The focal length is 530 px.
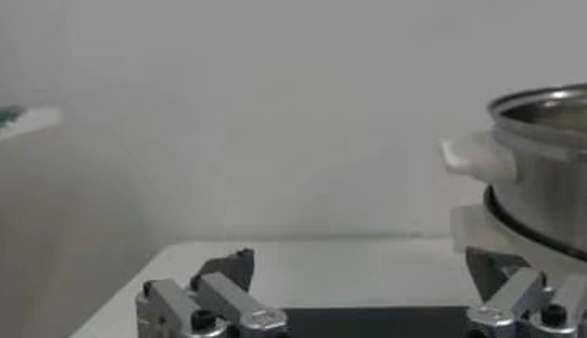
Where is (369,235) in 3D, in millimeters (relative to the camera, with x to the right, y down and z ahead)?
(106, 91, 735)

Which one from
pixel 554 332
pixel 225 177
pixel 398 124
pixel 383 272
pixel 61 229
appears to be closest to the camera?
pixel 554 332

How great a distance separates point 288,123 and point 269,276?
20.4 centimetres

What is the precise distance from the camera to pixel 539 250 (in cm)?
30.2

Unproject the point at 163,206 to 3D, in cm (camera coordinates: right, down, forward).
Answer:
(-18.7, 5.3, 78.7)

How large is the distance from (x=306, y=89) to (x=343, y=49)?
0.239 feet

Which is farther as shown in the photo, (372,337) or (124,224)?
(124,224)

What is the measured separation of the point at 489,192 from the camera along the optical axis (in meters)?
0.37

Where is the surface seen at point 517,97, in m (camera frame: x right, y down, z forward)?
(0.186, -0.059, 0.423)

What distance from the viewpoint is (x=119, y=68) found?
746 millimetres

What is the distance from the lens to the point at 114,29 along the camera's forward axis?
28.83 inches

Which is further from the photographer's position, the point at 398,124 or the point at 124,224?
the point at 124,224

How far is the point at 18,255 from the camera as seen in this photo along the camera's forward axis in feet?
2.80

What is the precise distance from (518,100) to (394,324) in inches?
12.01

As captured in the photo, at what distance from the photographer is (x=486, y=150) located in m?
0.34

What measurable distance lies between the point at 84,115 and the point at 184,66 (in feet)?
0.55

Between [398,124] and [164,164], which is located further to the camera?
[164,164]

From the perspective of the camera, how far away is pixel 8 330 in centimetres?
89.6

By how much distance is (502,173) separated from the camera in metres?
0.32

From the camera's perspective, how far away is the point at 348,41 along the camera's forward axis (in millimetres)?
676

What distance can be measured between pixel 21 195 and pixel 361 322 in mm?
779

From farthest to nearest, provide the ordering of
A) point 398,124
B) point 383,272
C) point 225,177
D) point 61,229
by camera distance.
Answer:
point 61,229 > point 225,177 > point 398,124 > point 383,272

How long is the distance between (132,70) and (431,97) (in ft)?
1.35
